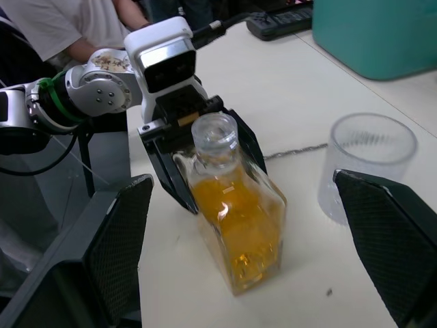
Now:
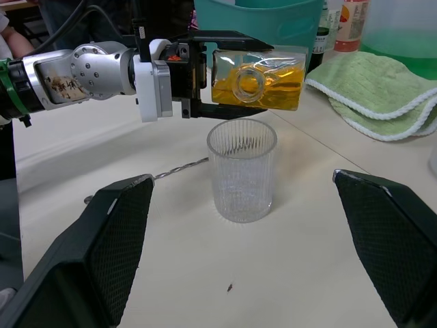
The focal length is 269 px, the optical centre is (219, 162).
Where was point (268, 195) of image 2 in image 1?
hidden
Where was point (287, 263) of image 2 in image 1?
hidden
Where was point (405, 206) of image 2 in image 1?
on the gripper
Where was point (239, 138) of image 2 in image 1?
[363, 136]
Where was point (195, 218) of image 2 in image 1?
[295, 210]
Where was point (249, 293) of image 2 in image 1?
[350, 304]
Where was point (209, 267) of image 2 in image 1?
[308, 265]
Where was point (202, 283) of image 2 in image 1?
[299, 280]
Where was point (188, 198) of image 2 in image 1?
[288, 188]
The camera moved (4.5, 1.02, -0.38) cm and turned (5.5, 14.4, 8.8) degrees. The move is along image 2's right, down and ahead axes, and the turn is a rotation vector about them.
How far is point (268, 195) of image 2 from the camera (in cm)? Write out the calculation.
Match in image 1: hidden, so can't triangulate
Depth: about 28.1 cm
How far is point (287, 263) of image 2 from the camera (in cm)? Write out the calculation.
Match in image 1: hidden, so can't triangulate
Depth: about 25.9 cm
